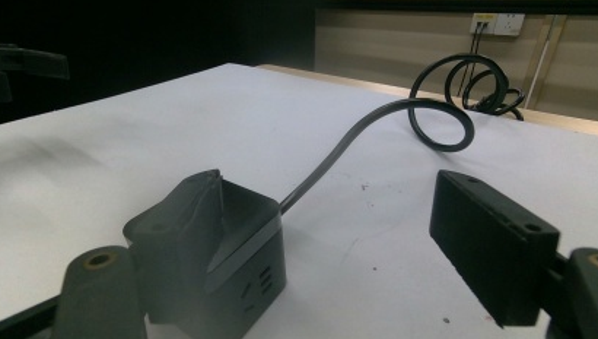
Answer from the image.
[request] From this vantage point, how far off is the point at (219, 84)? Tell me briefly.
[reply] Somewhere near 544 mm.
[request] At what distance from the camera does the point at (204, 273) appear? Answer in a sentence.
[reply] The depth is 87 mm.
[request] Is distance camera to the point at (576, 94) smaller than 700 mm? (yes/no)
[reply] no
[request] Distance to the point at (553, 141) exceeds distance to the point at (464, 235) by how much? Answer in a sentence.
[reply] Depth difference is 231 mm.
